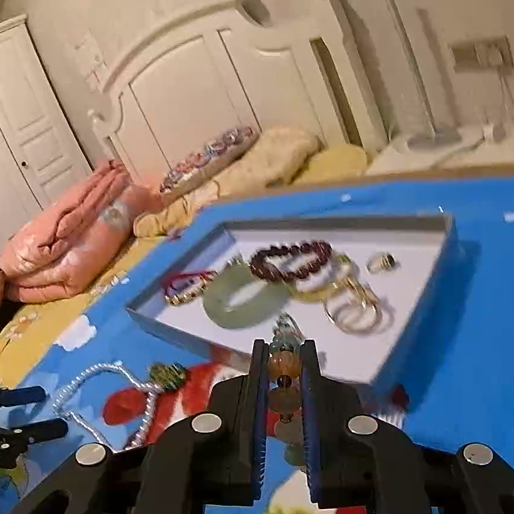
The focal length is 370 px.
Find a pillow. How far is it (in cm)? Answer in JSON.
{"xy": [218, 153], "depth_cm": 107.7}
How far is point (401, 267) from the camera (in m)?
0.299
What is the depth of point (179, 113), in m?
1.458
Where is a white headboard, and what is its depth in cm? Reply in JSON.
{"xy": [208, 72], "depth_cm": 124.3}
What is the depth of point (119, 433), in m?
0.260
